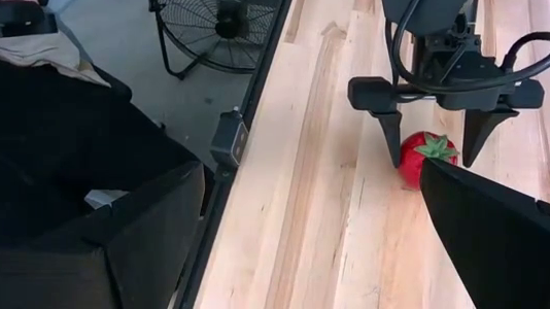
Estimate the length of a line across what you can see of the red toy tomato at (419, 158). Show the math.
True span ≈ 6.2 cm
Endpoints: (399, 172), (447, 140)
Span in the image = sqrt((447 - 399)^2 + (172 - 140)^2) = 58 px
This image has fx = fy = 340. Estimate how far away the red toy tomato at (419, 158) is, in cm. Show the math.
Distance from the camera = focal length * true span / span in the image = 340 * 6.2 / 58 = 36.3 cm
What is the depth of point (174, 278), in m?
0.085
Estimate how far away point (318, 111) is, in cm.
44.6
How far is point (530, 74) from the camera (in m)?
0.265
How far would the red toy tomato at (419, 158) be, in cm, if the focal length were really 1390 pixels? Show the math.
Distance from the camera = focal length * true span / span in the image = 1390 * 6.2 / 58 = 148.6 cm
